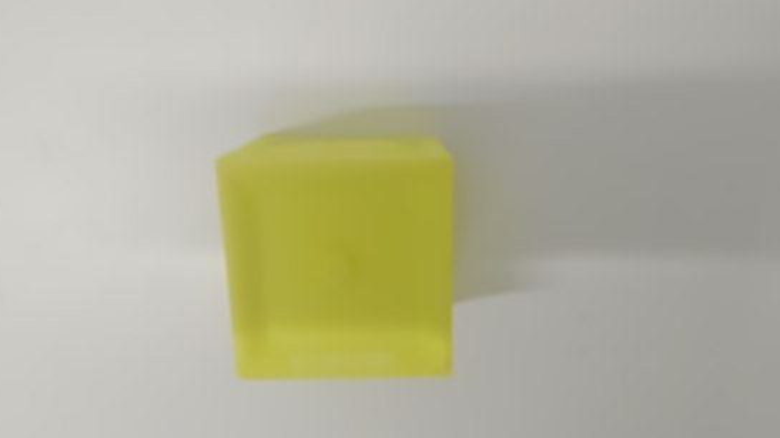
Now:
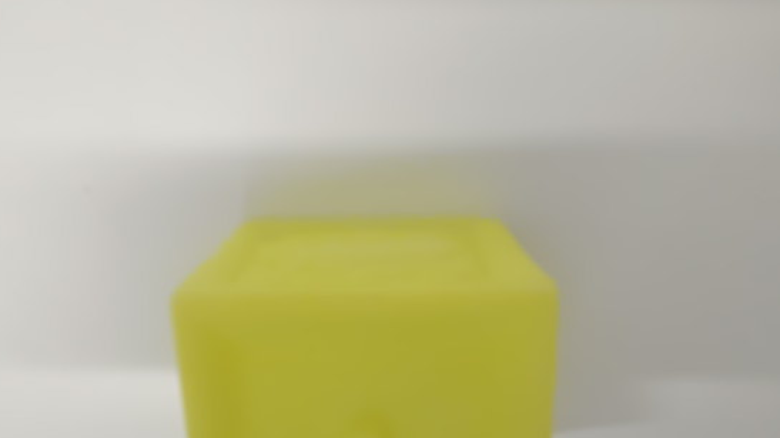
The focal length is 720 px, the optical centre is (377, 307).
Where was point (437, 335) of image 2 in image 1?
[376, 188]
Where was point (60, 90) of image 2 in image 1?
[128, 42]
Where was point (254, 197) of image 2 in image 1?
[261, 120]
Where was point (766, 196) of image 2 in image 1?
[619, 122]
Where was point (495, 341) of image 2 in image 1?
[412, 193]
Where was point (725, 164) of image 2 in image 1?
[589, 99]
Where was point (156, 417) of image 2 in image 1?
[190, 282]
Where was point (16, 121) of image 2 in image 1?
[97, 64]
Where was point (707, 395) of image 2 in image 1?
[585, 269]
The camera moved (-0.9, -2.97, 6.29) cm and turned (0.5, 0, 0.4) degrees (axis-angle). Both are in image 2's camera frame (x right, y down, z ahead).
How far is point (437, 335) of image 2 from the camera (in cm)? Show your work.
In image 1: (376, 188)
Lens distortion: small
With the camera's turn undone = (376, 188) rotated by (-0.5, 0, -0.4) degrees = (375, 194)
Disparity in y = 194 - 335 = -141 px
Pixels from centre = 194 - 307 = -113 px
Depth = (focal length * move down - pixels from centre * move ahead) / disparity = (720 * (-2.97) - (-113) * 6.29) / (-141) = (-2138.4 - (-710.77)) / (-141) = -1427.63 / (-141) = 10.1 cm
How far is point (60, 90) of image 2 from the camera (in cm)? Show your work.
In image 1: (128, 42)
Lens distortion: small
With the camera's turn undone = (128, 42) rotated by (-0.5, 0, -0.4) degrees = (127, 51)
Disparity in x = 127 - 60 = 67 px
Pixels from centre = 127 - 377 = -250 px
Depth = (focal length * move right - pixels from centre * move ahead) / disparity = (720 * (-0.9) - (-250) * 6.29) / 67 = (-648 - (-1572.5)) / 67 = 924.5 / 67 = 13.8 cm
